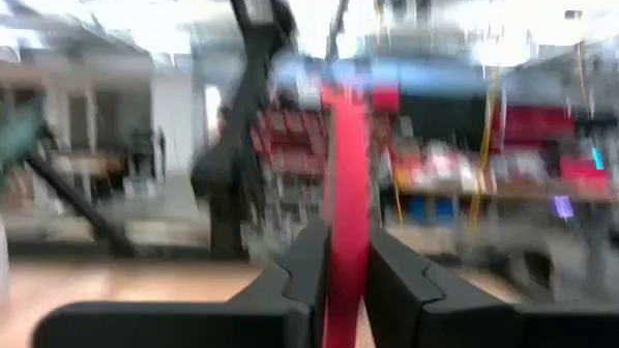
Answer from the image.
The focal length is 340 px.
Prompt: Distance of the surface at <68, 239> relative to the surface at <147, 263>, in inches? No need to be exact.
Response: Roughly 6 inches in a straight line.

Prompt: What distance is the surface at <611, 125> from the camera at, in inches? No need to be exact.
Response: Somewhere near 146 inches.

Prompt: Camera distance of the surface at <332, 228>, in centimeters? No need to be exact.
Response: 9 centimeters from the camera.

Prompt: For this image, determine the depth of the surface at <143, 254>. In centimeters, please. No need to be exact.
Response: About 44 centimeters.

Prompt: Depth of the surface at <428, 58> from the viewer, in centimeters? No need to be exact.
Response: Its depth is about 425 centimeters.

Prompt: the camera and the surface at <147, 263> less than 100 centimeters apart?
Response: yes

